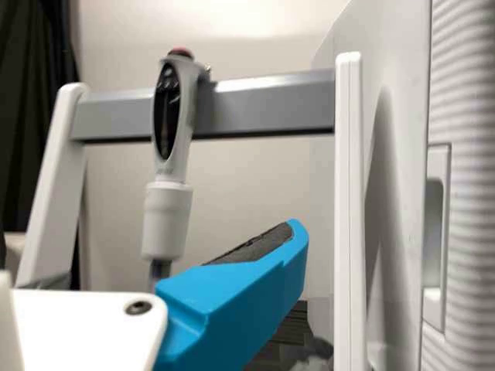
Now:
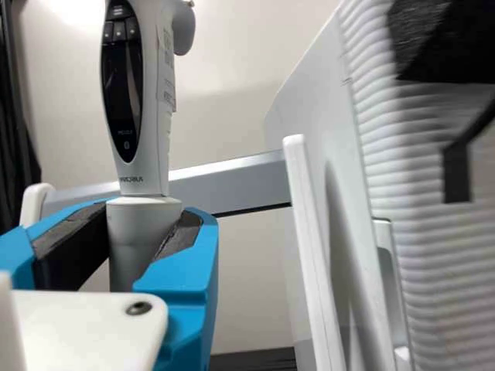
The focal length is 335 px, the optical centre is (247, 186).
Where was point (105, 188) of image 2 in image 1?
[139, 95]
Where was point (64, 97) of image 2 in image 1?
[111, 27]
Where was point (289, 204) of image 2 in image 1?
[331, 131]
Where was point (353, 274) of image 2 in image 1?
[388, 215]
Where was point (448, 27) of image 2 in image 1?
out of view
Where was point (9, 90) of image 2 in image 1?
[59, 14]
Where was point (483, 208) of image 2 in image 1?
out of view
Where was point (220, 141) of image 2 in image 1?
hidden
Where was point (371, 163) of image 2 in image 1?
[439, 79]
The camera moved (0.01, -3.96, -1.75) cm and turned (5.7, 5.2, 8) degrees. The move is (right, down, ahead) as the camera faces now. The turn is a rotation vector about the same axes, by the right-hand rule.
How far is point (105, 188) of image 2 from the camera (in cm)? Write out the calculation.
In image 1: (139, 95)
Lens distortion: small
With the camera's turn undone = (139, 95) rotated by (-5.7, -5.2, -8) degrees = (97, 145)
Shift in y = 145 − 188 = -43 px
Pixels from centre = 145 − 186 = -41 px
Depth = (focal length × move down − pixels from centre × move ahead) / shift = (335 × (-3.96) − (-41) × (-1.75)) / (-43) = (-1326.6 − 71.75) / (-43) = -1398.35 / (-43) = 32.5 cm
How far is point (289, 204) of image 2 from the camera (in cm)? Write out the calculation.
In image 1: (331, 131)
Lens distortion: small
With the camera's turn undone = (331, 131) rotated by (-5.7, -5.2, -8) degrees = (293, 157)
Shift in y = 157 − 204 = -47 px
Pixels from centre = 157 − 186 = -29 px
Depth = (focal length × move down − pixels from centre × move ahead) / shift = (335 × (-3.96) − (-29) × (-1.75)) / (-47) = (-1326.6 − 50.75) / (-47) = -1377.35 / (-47) = 29.3 cm
